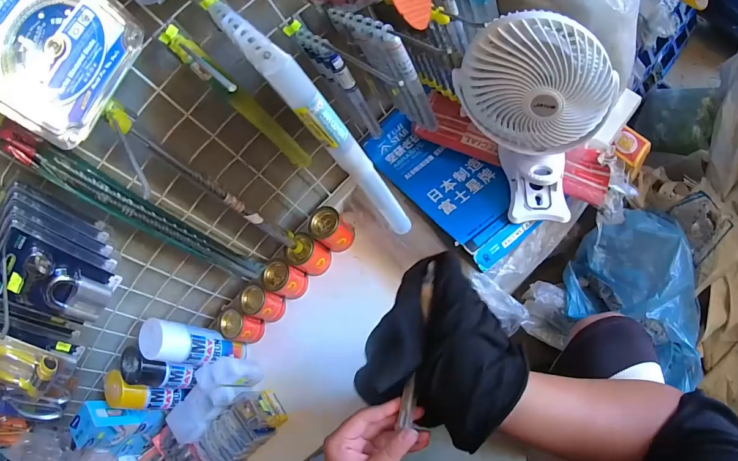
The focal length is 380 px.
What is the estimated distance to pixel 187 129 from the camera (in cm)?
41.3

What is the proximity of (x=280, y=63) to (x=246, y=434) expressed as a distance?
0.553 meters

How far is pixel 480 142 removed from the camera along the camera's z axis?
562 mm

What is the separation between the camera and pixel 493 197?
0.532m

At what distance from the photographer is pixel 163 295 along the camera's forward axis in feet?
1.784

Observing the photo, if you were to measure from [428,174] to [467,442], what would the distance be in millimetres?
403

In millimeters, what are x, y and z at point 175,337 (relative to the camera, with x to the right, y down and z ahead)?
(-287, 153, 491)

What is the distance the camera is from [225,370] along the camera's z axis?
1.765 feet

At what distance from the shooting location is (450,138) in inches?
22.80

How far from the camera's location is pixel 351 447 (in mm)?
330

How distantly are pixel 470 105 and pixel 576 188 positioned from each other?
20.4cm

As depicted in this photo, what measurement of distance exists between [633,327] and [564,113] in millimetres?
255

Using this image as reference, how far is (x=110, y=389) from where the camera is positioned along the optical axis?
0.470 metres

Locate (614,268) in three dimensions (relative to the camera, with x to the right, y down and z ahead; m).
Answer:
(0.440, 0.058, 0.569)

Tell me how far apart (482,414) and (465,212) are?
1.006 ft

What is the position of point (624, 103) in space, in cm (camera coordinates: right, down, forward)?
(46.7, -24.5, 55.0)

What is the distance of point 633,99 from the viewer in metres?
0.546
